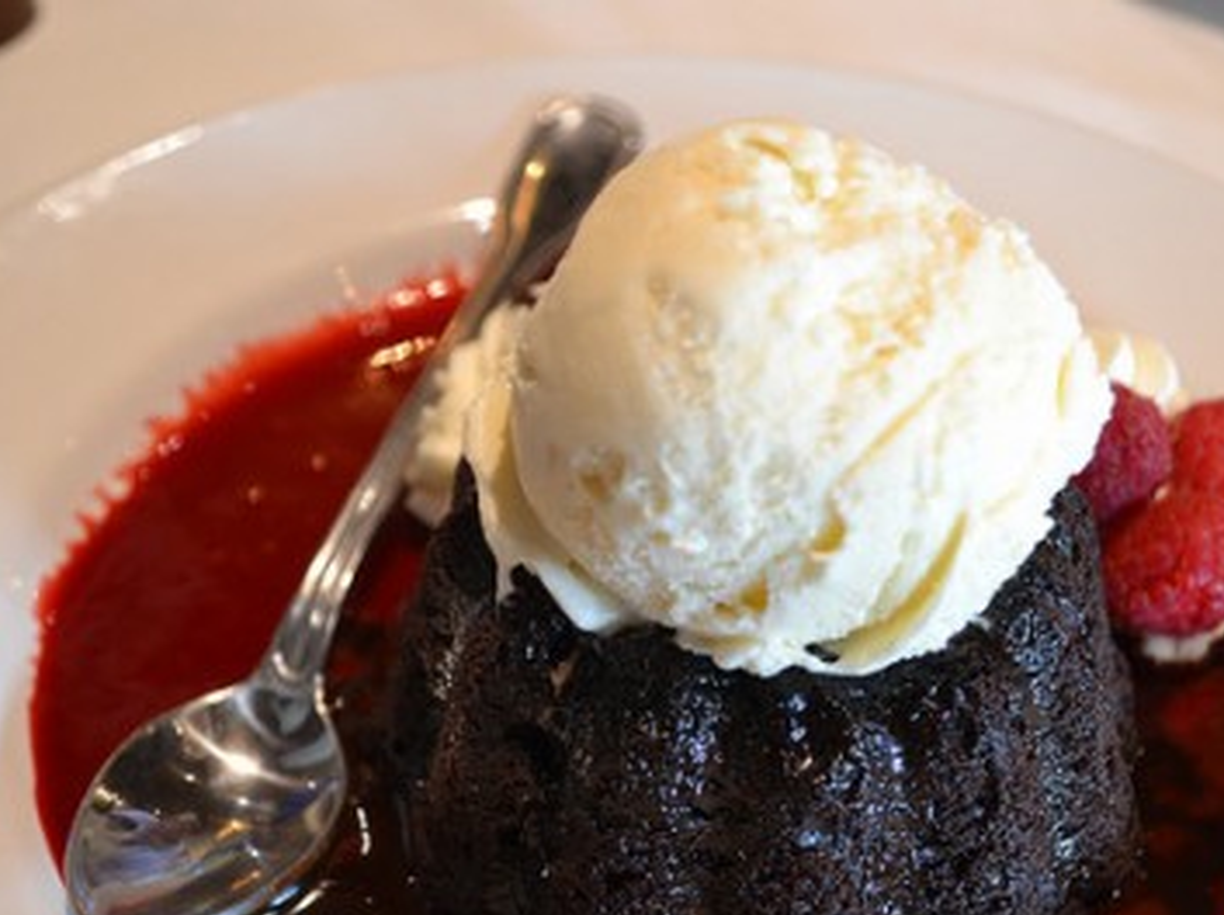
Tell me: the chocolate lava cake or the spoon handle, which is nearer the camera? Use a full sentence. Looking at the chocolate lava cake and the spoon handle, the camera sits closer to the chocolate lava cake.
Tell me the distance between the spoon handle at (501, 279) and the silver spoon at (272, 729). Use cm. Use a full sentence. The spoon handle at (501, 279) and the silver spoon at (272, 729) are 7.6cm apart.
Is the spot at (1180, 19) nearer the camera than the raspberry at (1180, 563), or is it the reverse? Use a full sentence. The spot at (1180, 19) and the raspberry at (1180, 563) differ in depth, and the closer of them is the raspberry at (1180, 563).
camera to the silver spoon distance pls
Use cm. Use a full sentence. From the viewpoint of this photo, the silver spoon is 30.1cm away.
